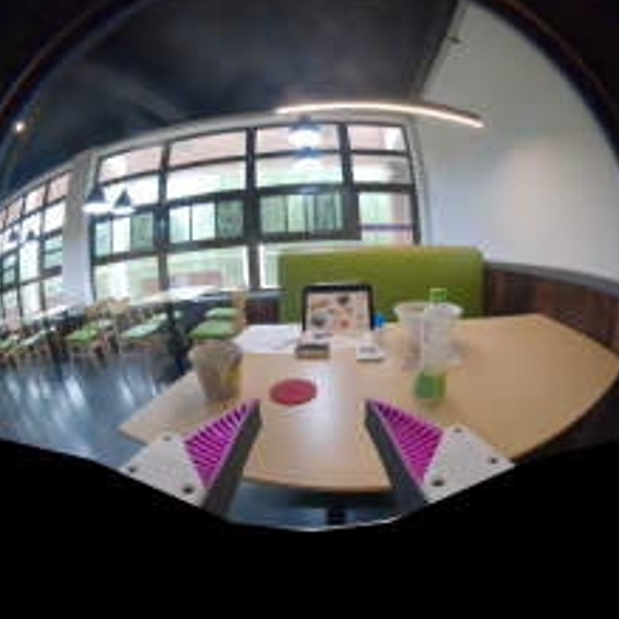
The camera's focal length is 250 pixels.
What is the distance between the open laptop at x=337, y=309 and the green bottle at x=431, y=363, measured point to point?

Straight line: 1.7 feet.

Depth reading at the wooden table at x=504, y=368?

Roughly 1.3 feet from the viewpoint.

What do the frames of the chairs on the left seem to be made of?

The chair frames seem to be made of light-coloured wood.

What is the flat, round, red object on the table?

A coaster

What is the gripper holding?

Nothing, it is empty

